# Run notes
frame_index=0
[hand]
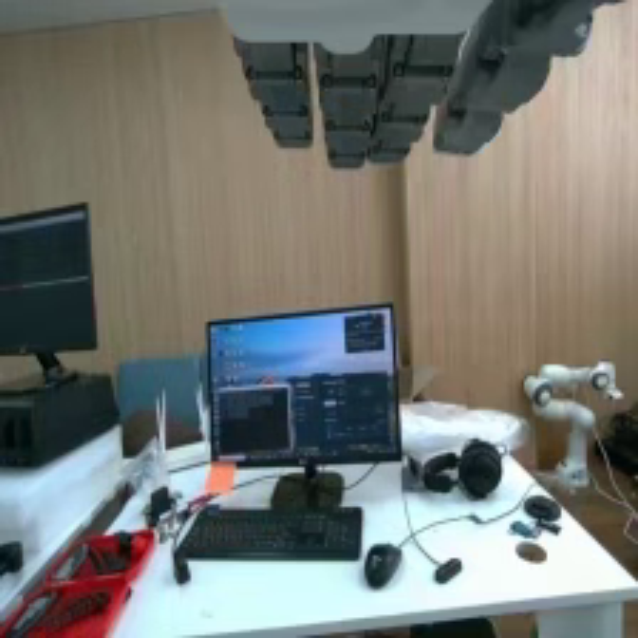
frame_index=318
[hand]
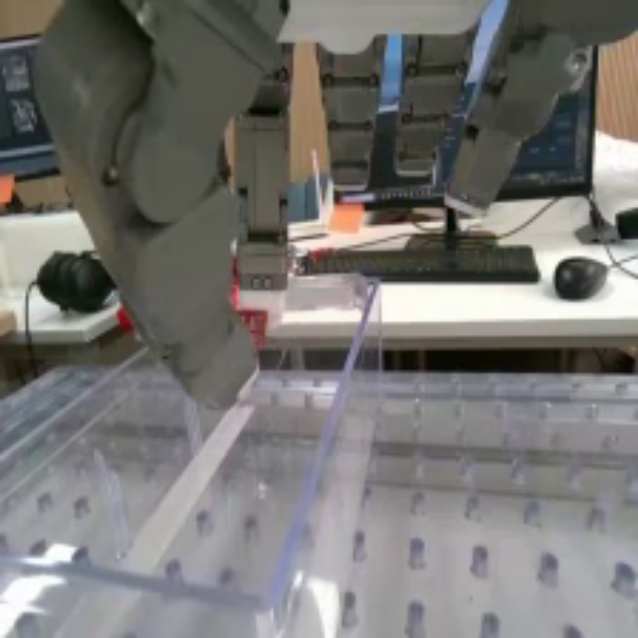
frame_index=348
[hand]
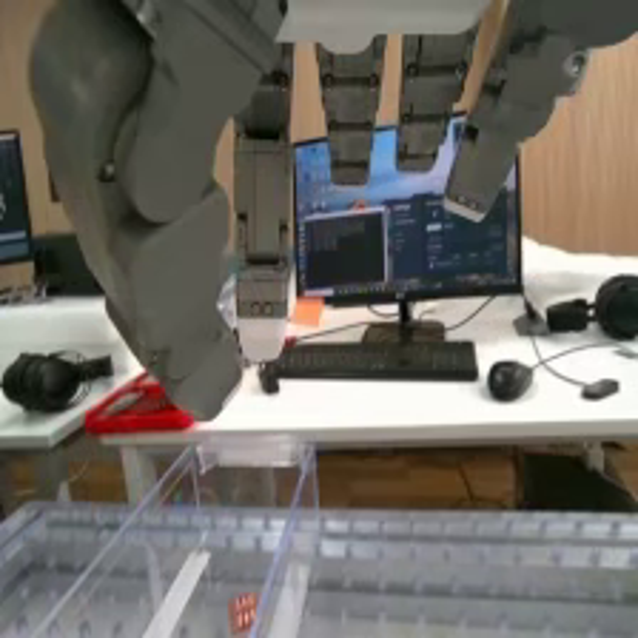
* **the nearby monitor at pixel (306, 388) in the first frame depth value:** 1.10 metres.
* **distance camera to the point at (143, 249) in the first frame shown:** 2.79 metres.
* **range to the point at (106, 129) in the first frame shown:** 2.74 metres.
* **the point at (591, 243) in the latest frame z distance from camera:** 2.25 metres.
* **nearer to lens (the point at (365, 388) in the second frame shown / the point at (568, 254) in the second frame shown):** The point at (365, 388) in the second frame shown.
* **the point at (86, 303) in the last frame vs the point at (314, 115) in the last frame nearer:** The point at (86, 303) in the last frame.
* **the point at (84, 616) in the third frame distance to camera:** 0.21 metres.
